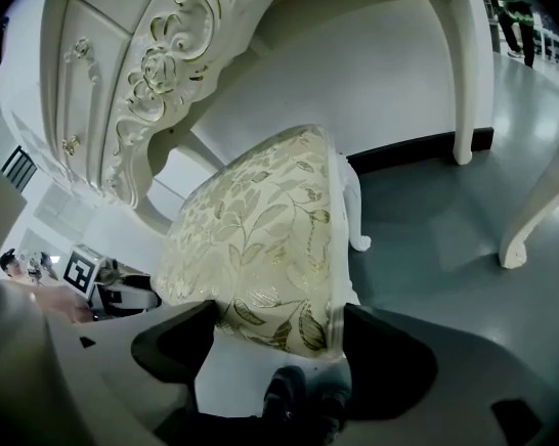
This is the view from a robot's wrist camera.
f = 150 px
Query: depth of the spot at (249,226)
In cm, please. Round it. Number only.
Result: 12
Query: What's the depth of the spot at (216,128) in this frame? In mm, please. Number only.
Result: 548
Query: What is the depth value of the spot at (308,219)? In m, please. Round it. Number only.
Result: 0.10
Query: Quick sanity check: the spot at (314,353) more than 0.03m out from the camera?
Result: yes
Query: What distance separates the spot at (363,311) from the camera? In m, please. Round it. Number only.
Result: 0.07
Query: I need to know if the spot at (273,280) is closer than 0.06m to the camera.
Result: no
